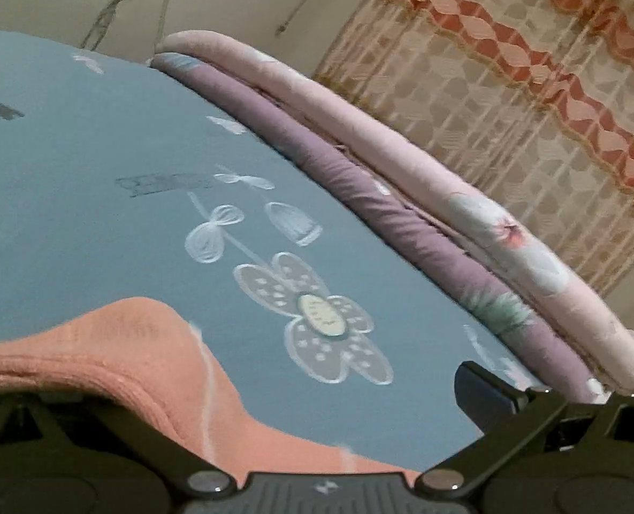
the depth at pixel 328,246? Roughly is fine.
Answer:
54cm.
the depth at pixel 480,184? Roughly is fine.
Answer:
214cm.
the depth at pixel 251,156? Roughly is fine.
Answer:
67cm.
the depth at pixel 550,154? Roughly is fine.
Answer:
197cm.
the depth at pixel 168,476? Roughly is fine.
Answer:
6cm.
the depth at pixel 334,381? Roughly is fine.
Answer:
30cm.
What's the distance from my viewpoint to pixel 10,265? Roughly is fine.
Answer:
18cm.
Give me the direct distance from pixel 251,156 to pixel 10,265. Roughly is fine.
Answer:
53cm.
